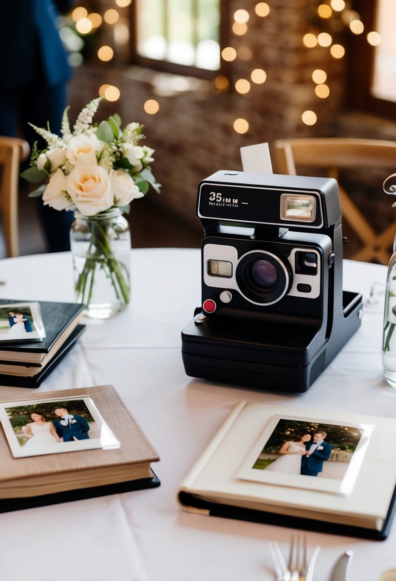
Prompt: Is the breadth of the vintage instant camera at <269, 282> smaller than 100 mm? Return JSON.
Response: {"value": false}

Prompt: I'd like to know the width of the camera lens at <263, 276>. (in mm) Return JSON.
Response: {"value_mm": 54}

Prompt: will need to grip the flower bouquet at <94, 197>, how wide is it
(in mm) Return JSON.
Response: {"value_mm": 133}

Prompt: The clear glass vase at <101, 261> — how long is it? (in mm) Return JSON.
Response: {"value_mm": 114}

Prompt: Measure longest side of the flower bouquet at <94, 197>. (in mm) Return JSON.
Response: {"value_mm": 222}

